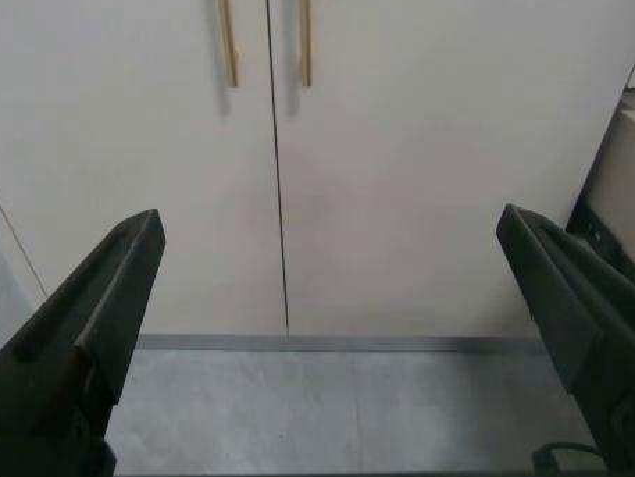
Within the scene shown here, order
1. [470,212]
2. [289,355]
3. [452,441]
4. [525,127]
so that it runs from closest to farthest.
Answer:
1. [525,127]
2. [470,212]
3. [452,441]
4. [289,355]

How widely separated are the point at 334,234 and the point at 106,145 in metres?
0.327

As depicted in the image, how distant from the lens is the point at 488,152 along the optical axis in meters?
0.575

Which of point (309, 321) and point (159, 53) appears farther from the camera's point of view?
point (309, 321)

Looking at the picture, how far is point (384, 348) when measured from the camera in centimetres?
88.7

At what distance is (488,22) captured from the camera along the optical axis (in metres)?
0.481

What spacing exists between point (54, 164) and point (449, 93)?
509mm

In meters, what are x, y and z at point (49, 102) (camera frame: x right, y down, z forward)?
(-0.326, -0.165, 0.530)

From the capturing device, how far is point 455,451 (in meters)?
0.745

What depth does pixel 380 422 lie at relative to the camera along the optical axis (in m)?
0.785

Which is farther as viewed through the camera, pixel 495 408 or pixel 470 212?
pixel 495 408

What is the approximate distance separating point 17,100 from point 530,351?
93.9 cm

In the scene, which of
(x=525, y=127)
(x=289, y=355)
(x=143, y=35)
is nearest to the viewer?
(x=143, y=35)

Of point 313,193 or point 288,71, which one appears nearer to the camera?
point 288,71

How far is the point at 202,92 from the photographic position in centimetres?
52.6

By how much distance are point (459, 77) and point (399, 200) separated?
0.572 ft

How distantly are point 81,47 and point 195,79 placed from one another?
13.0 centimetres

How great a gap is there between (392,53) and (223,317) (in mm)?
493

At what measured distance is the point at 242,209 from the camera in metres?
0.627

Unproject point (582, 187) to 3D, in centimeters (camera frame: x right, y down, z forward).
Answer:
(36.2, -7.0, 62.8)

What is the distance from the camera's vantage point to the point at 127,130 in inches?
21.78

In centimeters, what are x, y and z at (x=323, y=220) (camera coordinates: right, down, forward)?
(0.6, -2.5, 63.9)

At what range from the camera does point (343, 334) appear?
787mm
